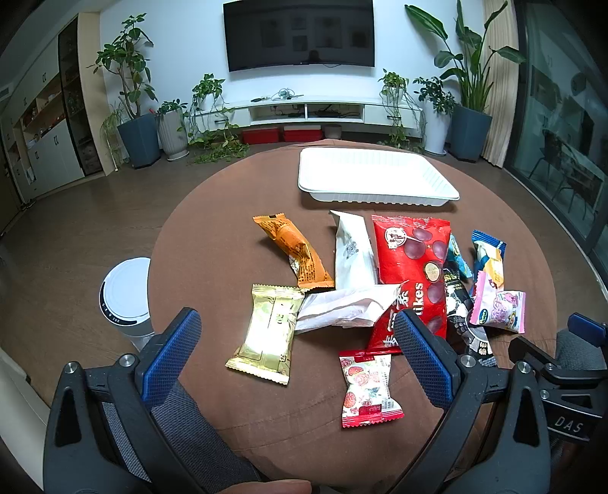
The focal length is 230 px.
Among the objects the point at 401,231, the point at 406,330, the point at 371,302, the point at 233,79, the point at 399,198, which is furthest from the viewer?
the point at 233,79

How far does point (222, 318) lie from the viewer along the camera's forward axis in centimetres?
26.4

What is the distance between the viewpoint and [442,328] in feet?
0.629

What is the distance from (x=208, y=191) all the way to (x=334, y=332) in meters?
0.418

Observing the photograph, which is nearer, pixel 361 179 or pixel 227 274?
pixel 227 274

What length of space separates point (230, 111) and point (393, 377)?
7.386 ft

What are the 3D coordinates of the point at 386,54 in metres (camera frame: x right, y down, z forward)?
(0.884, -1.914, 1.657)

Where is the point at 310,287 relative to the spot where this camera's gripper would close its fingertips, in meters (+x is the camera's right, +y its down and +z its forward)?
(0.014, 0.016, 0.138)

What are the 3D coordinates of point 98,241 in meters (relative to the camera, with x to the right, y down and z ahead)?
(-1.461, -0.018, 1.250)

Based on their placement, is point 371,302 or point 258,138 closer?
point 371,302

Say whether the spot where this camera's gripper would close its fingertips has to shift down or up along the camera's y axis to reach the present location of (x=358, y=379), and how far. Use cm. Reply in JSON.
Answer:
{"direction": "down", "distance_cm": 8.8}

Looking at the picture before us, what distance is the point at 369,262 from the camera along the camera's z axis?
0.243 m

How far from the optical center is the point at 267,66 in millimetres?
1795

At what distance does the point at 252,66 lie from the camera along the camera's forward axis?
177.8 cm

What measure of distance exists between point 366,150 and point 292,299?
0.448 metres

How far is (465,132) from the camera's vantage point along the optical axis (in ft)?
5.770

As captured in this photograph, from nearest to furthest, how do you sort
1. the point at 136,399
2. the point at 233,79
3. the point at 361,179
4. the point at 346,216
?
the point at 136,399 → the point at 346,216 → the point at 361,179 → the point at 233,79

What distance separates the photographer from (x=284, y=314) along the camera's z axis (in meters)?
0.245

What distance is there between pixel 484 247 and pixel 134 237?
1669 mm

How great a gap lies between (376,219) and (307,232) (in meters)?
0.169

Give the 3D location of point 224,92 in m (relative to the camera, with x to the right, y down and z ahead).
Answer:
(-0.756, -1.551, 1.950)

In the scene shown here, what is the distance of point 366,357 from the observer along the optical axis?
0.201 meters

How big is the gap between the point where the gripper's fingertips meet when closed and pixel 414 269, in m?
0.124

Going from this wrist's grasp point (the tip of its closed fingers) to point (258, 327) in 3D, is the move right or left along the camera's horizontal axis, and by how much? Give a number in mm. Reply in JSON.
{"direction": "left", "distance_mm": 42}

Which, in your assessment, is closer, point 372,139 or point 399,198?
point 399,198

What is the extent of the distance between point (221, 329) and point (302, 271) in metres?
0.121

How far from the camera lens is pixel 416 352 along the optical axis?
0.078 m
